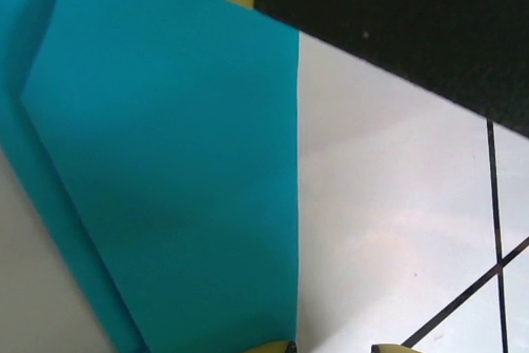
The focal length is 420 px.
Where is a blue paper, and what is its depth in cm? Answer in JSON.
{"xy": [159, 97], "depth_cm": 7.0}
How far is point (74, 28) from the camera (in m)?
0.061
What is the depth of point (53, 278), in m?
0.064
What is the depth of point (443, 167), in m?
0.125
